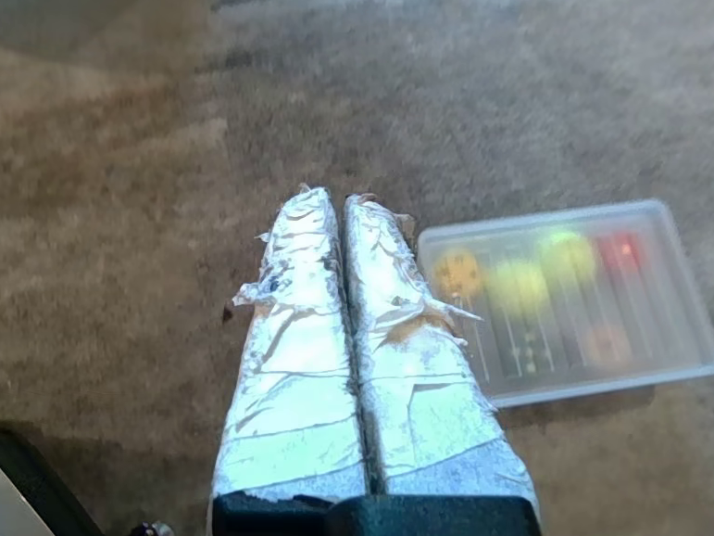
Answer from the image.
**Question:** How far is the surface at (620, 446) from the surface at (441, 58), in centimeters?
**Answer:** That's roughly 50.2 cm.

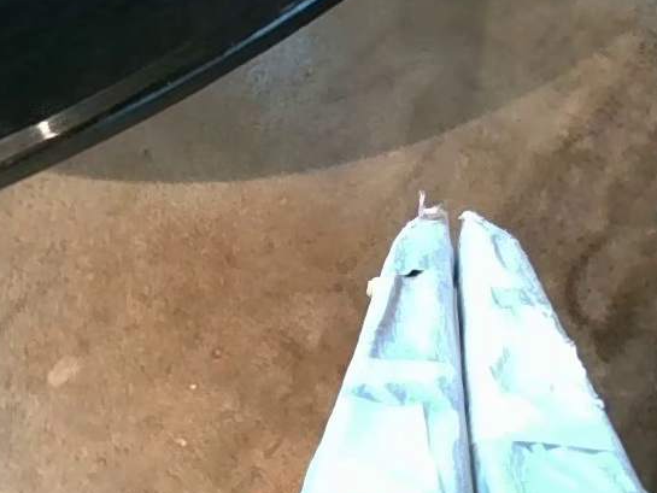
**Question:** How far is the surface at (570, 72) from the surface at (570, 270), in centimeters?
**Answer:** That's roughly 15.8 cm.

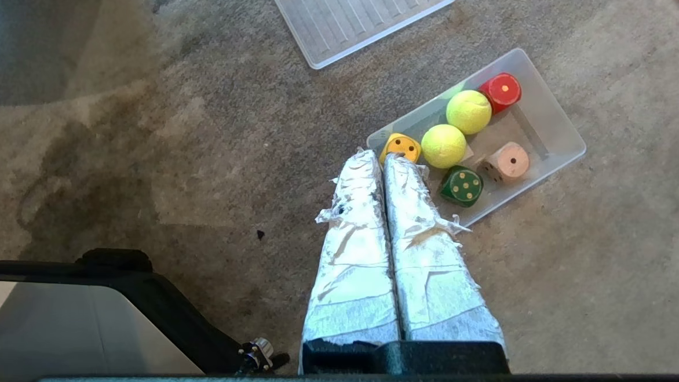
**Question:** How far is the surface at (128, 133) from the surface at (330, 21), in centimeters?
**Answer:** That's roughly 37.8 cm.

